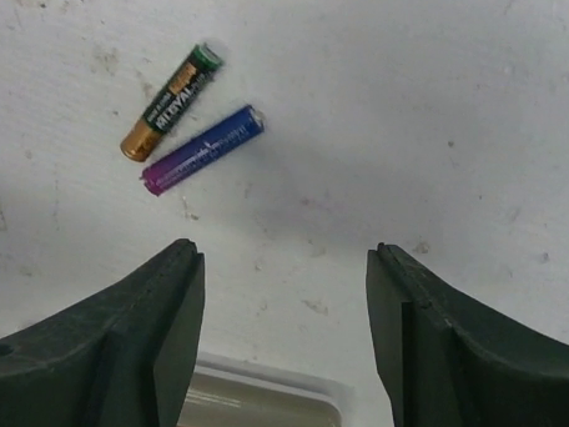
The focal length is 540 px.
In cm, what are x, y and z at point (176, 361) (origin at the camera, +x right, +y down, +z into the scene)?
(-2.3, 3.2, 12.1)

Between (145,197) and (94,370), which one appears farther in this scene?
(145,197)

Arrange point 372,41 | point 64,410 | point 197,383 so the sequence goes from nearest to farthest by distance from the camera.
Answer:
point 64,410 < point 372,41 < point 197,383

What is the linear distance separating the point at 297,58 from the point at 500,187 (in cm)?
8.1

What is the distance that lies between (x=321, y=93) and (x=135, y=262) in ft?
0.303

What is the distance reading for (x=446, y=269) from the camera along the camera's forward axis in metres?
0.196

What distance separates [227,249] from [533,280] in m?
0.111

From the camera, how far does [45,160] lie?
186 millimetres

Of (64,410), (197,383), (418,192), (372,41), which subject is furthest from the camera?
(197,383)

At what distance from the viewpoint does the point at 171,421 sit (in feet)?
0.391

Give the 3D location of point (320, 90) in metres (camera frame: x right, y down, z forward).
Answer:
(0.011, -0.039, 0.171)

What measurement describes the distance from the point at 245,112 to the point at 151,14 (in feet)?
0.137

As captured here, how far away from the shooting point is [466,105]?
17.1 cm

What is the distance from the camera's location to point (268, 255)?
19.7 centimetres

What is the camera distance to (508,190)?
18.2cm

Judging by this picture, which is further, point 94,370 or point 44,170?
point 44,170

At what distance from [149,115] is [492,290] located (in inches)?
5.32

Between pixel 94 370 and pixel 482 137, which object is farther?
pixel 482 137

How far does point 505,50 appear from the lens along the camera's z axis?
6.41 inches

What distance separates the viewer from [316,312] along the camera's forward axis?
20.6 cm

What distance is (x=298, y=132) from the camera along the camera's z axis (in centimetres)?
17.7

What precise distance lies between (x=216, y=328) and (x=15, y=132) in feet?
0.330

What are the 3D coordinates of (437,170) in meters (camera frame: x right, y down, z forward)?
(0.051, -0.015, 0.180)
